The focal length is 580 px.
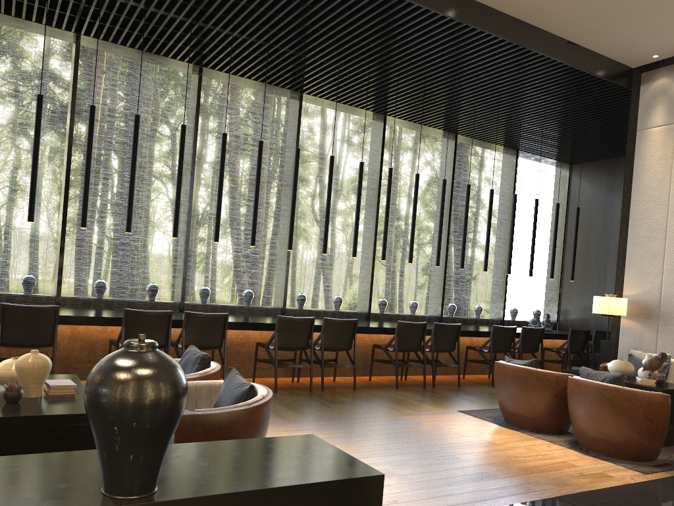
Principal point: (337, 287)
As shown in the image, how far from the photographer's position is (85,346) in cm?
605

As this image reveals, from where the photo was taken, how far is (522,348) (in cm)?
832

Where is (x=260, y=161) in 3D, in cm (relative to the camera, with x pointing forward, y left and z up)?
(695, 91, 150)

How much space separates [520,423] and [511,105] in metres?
4.85

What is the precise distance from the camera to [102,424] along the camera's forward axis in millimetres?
1710

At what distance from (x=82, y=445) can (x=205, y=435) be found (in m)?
0.57

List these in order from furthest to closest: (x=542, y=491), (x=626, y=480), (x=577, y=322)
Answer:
(x=577, y=322) > (x=626, y=480) > (x=542, y=491)

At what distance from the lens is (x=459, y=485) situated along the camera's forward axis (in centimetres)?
373

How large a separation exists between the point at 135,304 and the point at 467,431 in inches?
179

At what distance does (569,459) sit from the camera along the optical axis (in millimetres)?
4545

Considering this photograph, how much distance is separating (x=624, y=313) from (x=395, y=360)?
2.77m

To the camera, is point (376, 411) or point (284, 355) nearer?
point (376, 411)

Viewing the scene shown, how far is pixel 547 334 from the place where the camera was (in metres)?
9.14

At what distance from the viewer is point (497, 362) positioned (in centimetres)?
559

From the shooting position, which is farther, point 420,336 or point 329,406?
point 420,336

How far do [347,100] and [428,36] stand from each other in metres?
2.43

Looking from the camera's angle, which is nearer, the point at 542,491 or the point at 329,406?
the point at 542,491

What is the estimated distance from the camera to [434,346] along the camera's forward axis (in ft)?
24.3

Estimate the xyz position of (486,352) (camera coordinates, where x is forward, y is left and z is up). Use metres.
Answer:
(8.05, -2.06, -0.89)

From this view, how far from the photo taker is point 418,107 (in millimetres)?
8799

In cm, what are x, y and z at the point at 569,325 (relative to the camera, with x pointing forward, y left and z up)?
(1133, -453, -73)

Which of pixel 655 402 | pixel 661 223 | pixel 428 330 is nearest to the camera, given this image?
pixel 655 402

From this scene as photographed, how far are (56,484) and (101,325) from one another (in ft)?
13.9
